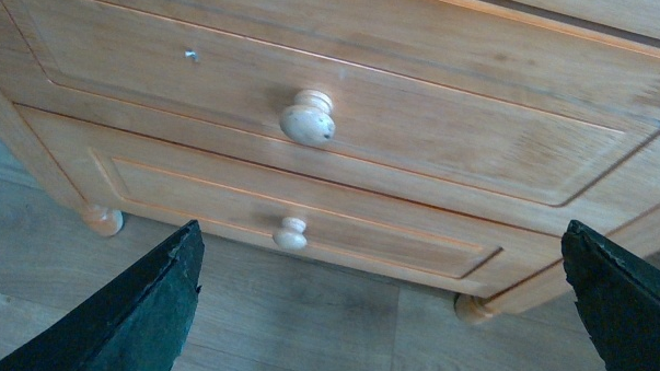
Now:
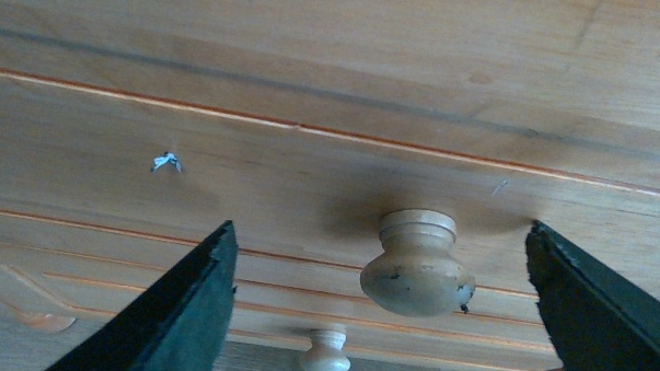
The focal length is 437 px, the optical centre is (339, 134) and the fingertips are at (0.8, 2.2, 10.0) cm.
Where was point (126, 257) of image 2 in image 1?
[166, 136]
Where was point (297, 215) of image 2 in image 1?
[254, 94]
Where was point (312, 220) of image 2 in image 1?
[262, 98]
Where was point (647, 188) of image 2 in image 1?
[405, 75]
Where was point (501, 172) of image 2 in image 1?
[338, 64]
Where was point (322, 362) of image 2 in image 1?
[285, 234]
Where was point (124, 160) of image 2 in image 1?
[171, 56]
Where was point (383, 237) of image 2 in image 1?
[294, 103]
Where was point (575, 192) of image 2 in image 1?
[376, 77]
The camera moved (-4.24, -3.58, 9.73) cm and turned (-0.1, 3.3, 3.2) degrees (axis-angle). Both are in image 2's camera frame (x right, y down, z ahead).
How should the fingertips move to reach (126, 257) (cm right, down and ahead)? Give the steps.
In image 1: (166, 136)
Lens distortion: small
Without the rotation = (166, 136) rotated by (0.1, -3.3, -3.2) degrees = (137, 146)
Shift in y = 146 - 257 = -111 px
Pixels from centre = 146 - 134 = 12 px
Depth = (focal length * move down - pixels from centre * move ahead) / shift = (437 * (-3.58) - 12 * 9.73) / (-111) = (-1564.46 - 116.76) / (-111) = -1681.22 / (-111) = 15.1 cm
Right of the camera = (x - centre x) * depth / focal length = (126 - 339) * 15.1 / 437 = -7.4 cm
Down from the camera = (y - centre y) * depth / focal length = (257 - 134) * 15.1 / 437 = 4.3 cm
From the fingertips = (right, down, depth) - fingertips = (-7.4, 4.3, 15.1) - (0.8, 2.2, 10.0) = (-8.2, 2.1, 5.1) cm
Between the fingers? no
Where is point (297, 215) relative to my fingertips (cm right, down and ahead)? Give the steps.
In image 1: (254, 94)
Lens distortion: small
Without the rotation = (254, 94) rotated by (0.1, -3.3, -3.2) degrees = (225, 98)
Shift in y = 98 - 215 = -117 px
Pixels from centre = 98 - 134 = -36 px
Depth = (focal length * move down - pixels from centre * move ahead) / shift = (437 * (-3.58) - (-36) * 9.73) / (-117) = (-1564.46 - (-350.28)) / (-117) = -1214.18 / (-117) = 10.4 cm
Right of the camera = (x - centre x) * depth / focal length = (297 - 339) * 10.4 / 437 = -1.0 cm
Down from the camera = (y - centre y) * depth / focal length = (215 - 134) * 10.4 / 437 = 1.9 cm
From the fingertips = (right, down, depth) - fingertips = (-1.0, 1.9, 10.4) - (0.8, 2.2, 10.0) = (-1.8, -0.3, 0.4) cm
Between the fingers? yes
